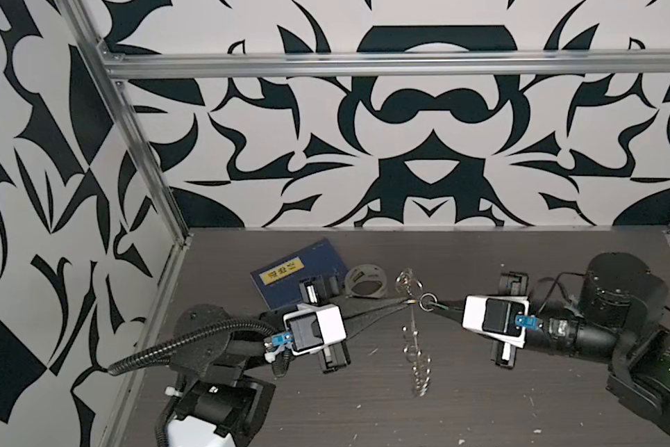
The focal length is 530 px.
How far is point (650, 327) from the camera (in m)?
0.49
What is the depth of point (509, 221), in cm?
126.7
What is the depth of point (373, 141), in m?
1.09
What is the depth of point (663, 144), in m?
1.11
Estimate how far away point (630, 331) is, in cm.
48.0
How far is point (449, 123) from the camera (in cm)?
106.1
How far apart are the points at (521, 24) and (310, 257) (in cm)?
62.1
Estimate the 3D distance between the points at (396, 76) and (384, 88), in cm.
3.5
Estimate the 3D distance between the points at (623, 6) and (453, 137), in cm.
37.7
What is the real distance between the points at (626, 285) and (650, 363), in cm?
8.5
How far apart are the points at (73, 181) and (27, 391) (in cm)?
34.9
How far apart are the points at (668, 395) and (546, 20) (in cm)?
70.8
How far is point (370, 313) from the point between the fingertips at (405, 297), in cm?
4.2
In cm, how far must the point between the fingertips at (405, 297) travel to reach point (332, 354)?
9.5
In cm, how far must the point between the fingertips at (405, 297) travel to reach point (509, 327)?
13.9
